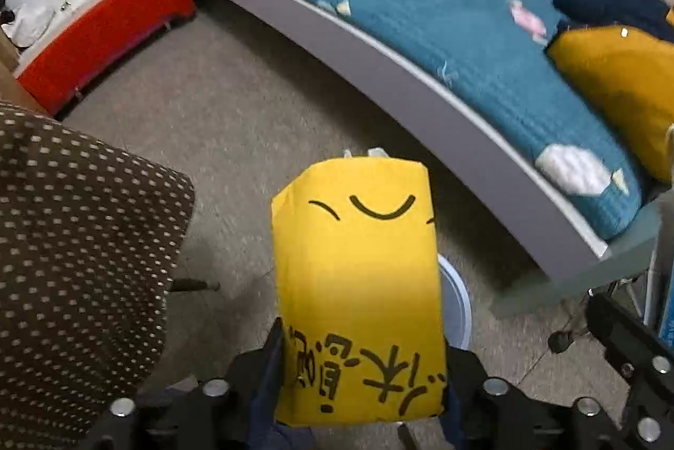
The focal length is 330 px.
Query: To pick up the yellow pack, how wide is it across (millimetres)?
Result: For the yellow pack, the width is 50 millimetres.
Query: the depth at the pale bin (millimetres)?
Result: Relative to the camera, the pale bin sits at a depth of 475 millimetres.
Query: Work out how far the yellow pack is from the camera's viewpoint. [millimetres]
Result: The estimated depth of the yellow pack from the camera is 86 millimetres.
